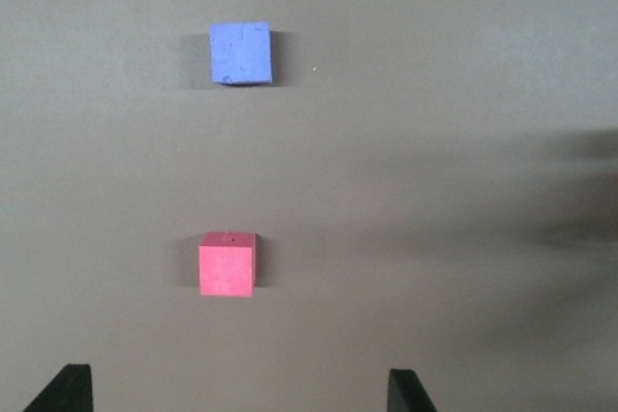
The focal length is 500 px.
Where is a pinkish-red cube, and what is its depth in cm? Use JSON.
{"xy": [227, 264], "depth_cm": 56.6}
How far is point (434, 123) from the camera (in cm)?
58.1
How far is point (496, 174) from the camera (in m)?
0.591
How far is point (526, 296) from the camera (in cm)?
62.1
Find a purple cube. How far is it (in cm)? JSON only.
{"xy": [242, 55], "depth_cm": 51.5}
